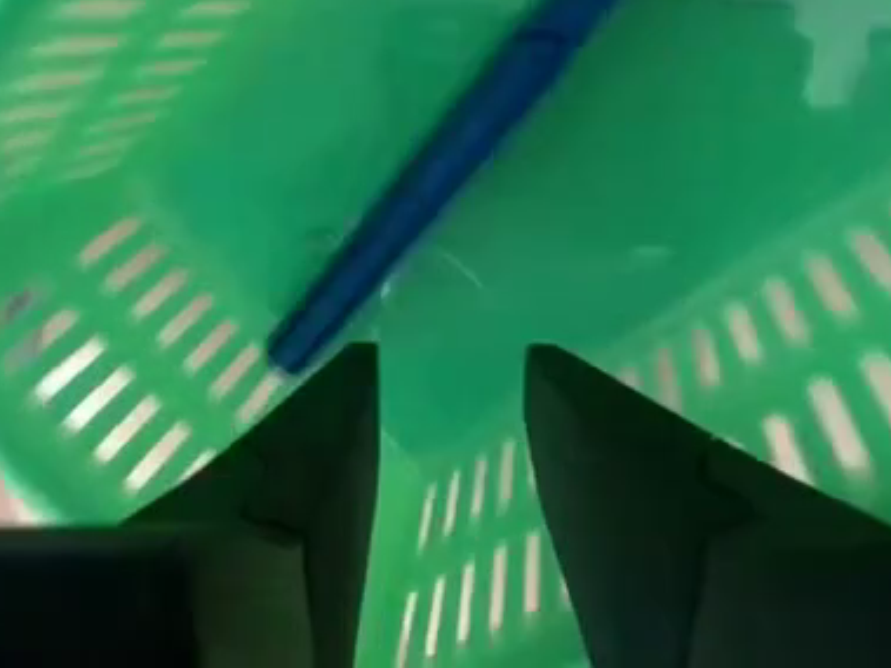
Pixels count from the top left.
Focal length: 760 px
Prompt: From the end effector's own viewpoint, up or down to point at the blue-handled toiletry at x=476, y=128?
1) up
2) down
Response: 1

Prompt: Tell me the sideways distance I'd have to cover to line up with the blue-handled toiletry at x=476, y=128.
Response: right by 3 millimeters

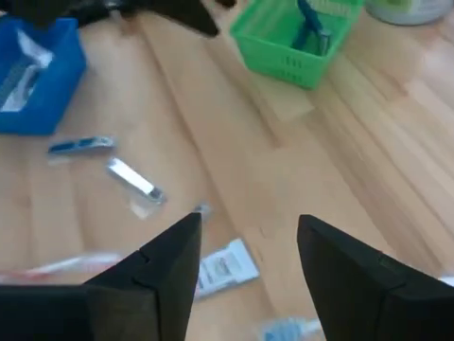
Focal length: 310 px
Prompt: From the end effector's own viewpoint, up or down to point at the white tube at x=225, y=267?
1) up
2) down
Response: 2

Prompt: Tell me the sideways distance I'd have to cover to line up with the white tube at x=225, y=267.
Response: left by 12 millimeters

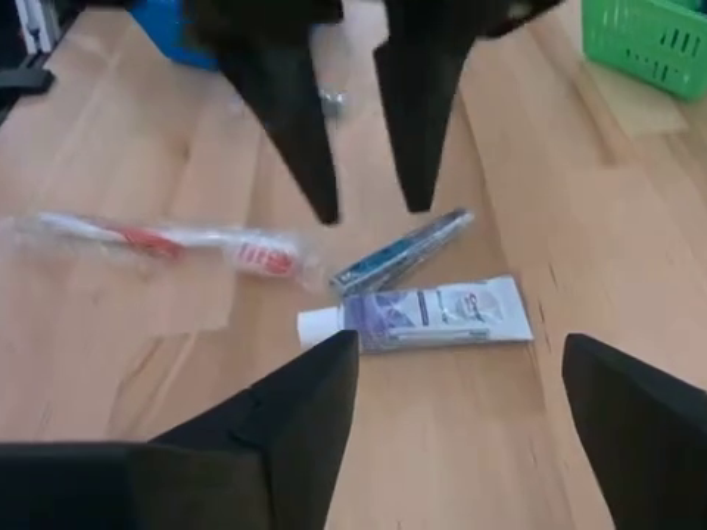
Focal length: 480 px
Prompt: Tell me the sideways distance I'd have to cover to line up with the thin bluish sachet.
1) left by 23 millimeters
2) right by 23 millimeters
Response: 1

